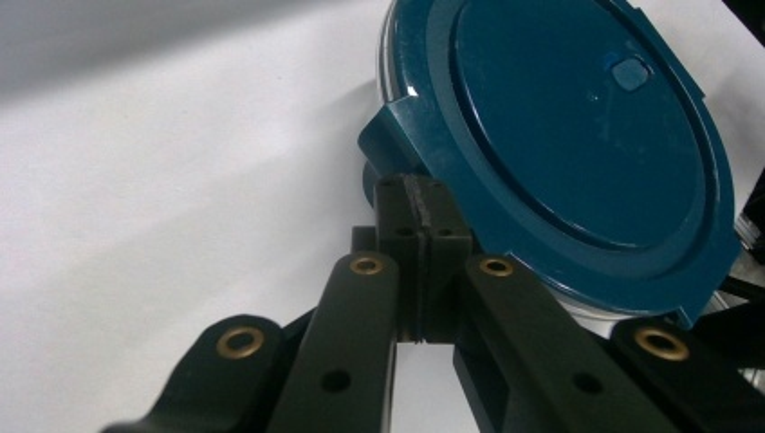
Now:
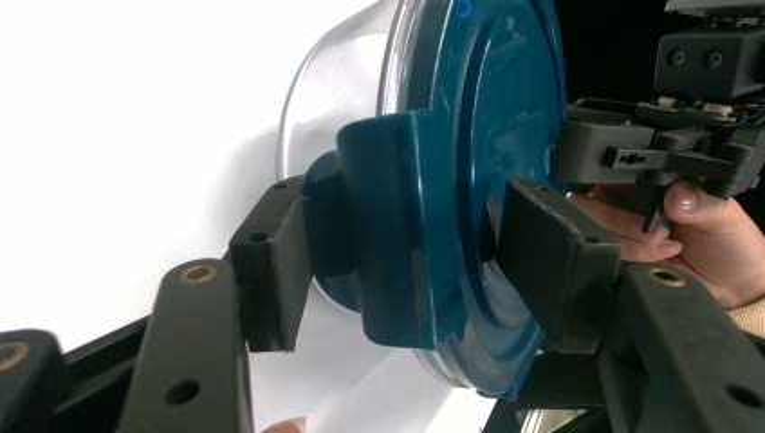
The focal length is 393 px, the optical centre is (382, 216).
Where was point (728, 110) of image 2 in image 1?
out of view
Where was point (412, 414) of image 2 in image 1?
hidden
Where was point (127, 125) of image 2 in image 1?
[277, 152]
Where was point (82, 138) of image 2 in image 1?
[250, 170]
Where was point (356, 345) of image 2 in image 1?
hidden
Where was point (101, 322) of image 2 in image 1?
[287, 308]
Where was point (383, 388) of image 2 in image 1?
hidden
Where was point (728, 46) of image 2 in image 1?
out of view
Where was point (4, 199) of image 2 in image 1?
[214, 226]
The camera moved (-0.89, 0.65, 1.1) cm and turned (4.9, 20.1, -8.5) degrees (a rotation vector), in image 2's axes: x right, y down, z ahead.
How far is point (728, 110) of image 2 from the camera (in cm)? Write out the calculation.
In image 1: out of view, so can't triangulate
Estimated depth: about 19.2 cm
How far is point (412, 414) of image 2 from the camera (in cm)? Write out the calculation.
In image 1: hidden, so can't triangulate
Estimated depth: about 17.4 cm
